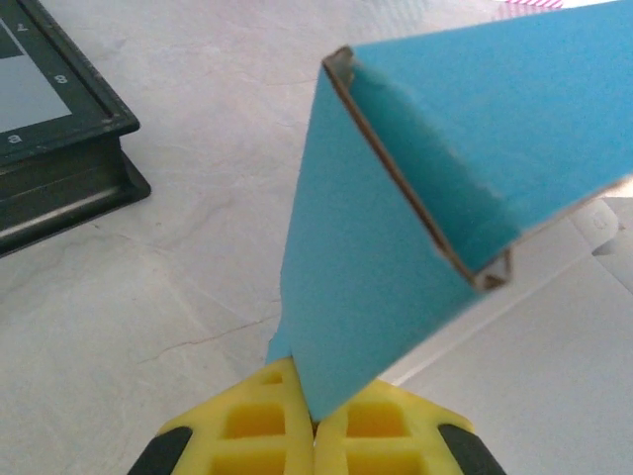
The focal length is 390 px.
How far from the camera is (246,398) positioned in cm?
7.3

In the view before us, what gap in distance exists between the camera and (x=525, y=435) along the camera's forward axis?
6.06 inches

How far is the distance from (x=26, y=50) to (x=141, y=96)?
0.207 ft

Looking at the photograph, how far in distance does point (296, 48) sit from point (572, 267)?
0.229 meters

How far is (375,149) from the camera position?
4.8cm

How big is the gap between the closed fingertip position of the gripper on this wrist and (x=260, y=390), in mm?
21

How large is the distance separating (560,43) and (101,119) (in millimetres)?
148

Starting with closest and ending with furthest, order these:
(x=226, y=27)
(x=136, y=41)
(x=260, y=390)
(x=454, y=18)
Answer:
1. (x=260, y=390)
2. (x=136, y=41)
3. (x=226, y=27)
4. (x=454, y=18)

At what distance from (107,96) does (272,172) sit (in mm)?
83

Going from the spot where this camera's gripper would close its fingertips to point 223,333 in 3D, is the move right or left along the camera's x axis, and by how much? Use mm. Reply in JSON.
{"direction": "left", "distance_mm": 35}

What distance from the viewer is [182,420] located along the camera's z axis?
2.58 inches

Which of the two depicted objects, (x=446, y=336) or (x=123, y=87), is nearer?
(x=446, y=336)

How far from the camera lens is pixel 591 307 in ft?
0.659

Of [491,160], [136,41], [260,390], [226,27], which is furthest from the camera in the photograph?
[226,27]

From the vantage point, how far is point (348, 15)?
32.8cm

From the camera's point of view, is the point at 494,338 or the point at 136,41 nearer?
the point at 494,338

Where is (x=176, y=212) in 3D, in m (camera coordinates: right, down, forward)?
(-0.062, -0.012, 0.179)

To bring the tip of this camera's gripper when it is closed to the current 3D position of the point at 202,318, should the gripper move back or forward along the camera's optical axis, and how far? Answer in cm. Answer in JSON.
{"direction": "forward", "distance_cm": 6.1}

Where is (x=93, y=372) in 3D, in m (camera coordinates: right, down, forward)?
(-0.076, 0.047, 0.134)

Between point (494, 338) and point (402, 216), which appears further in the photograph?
point (494, 338)

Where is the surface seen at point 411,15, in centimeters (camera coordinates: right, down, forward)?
(9.3, -20.6, 35.4)

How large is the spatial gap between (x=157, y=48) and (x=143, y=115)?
0.065 metres

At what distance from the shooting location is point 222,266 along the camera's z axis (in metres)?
0.168

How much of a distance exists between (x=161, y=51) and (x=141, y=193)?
121 millimetres

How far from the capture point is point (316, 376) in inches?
2.77

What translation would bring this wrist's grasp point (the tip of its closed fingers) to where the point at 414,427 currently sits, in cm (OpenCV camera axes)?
(1.6, -0.4, -3.0)

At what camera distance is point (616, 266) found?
0.727 ft
